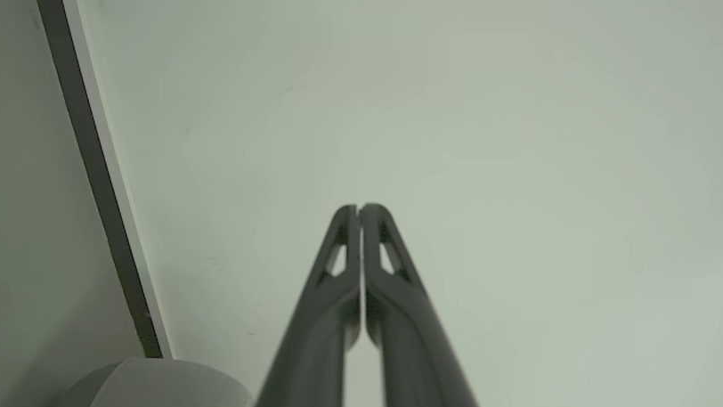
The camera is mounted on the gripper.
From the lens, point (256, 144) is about 29.3in away.
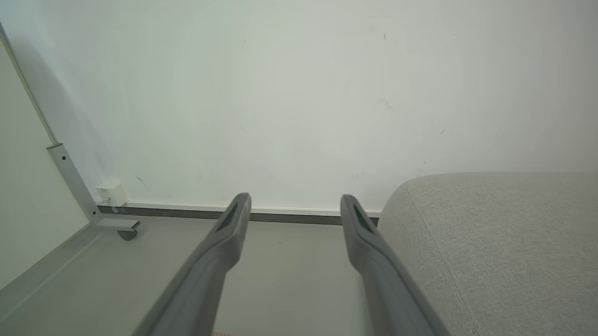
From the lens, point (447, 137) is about 25.3in away.
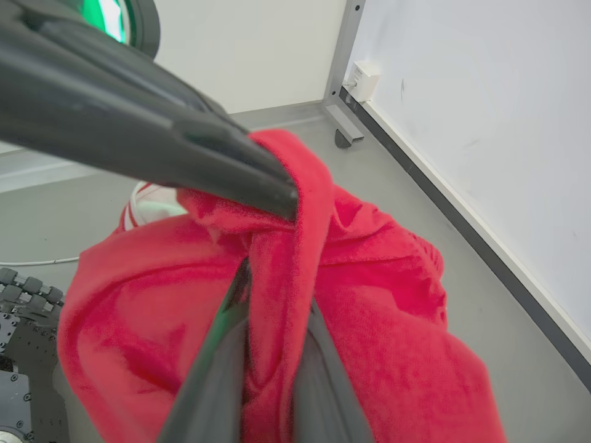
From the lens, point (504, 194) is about 27.7in away.
